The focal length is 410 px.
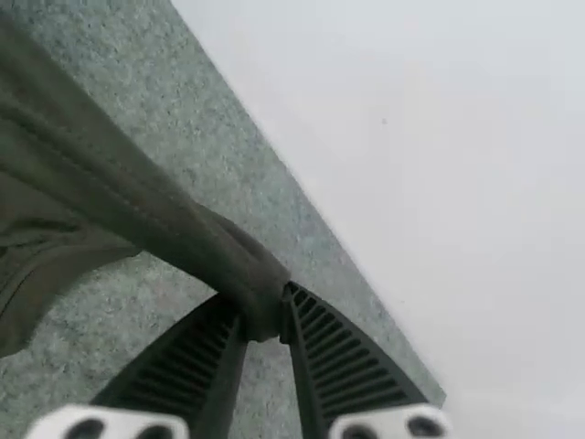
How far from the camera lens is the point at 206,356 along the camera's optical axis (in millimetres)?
96

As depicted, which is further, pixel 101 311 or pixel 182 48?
pixel 182 48

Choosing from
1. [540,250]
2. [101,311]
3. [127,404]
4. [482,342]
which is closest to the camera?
[127,404]

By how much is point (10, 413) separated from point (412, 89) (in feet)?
1.190

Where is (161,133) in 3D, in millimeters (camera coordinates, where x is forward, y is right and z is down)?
(349, -119, -73)

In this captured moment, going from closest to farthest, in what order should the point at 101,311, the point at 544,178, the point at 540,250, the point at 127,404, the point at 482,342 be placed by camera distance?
1. the point at 127,404
2. the point at 101,311
3. the point at 544,178
4. the point at 540,250
5. the point at 482,342

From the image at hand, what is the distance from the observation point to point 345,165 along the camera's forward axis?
0.411 metres

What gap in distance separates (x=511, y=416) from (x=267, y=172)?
46.1 cm

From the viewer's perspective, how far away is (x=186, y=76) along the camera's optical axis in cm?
37.3

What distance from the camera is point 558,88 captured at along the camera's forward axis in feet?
0.948

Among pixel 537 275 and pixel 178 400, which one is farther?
pixel 537 275

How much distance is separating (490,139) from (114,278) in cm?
31.1

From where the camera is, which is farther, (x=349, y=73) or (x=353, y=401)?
(x=349, y=73)

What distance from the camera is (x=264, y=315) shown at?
12.4 centimetres

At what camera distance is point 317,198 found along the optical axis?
456 mm

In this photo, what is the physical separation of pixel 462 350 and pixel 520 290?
13.8cm

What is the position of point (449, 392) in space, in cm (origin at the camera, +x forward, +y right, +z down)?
(58.3, 20.8, 24.3)

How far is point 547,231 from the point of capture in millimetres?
355

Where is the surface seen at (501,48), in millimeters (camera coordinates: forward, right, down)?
(292, 141, -121)

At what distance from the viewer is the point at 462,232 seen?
1.303 ft

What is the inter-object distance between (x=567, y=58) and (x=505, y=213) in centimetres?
13.5

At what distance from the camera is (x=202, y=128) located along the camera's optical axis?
14.82 inches

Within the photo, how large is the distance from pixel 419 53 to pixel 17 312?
1.077 feet
